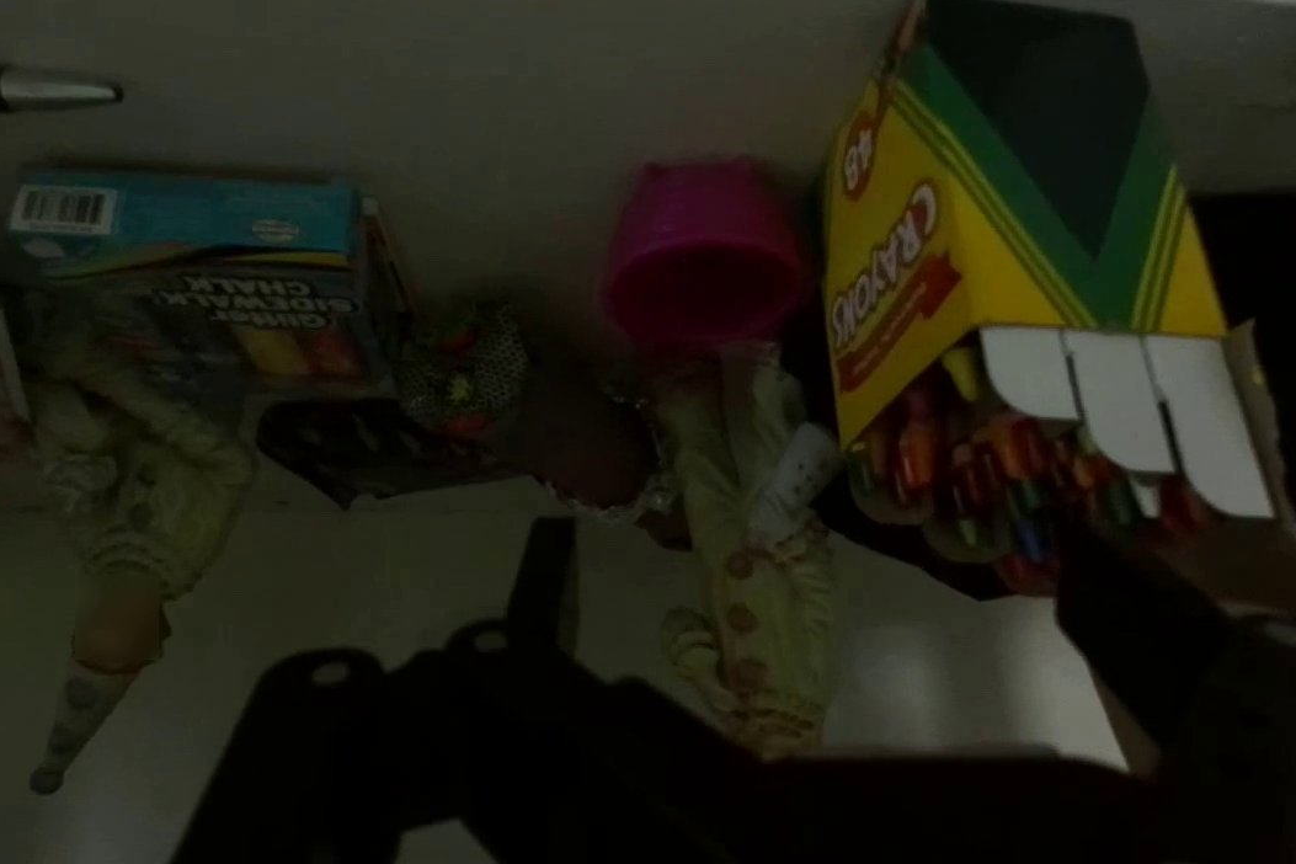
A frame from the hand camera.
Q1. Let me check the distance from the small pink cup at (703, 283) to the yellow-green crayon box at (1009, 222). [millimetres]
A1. 112

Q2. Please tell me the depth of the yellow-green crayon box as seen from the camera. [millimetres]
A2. 177

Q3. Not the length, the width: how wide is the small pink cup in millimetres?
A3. 50

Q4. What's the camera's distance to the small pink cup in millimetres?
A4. 275

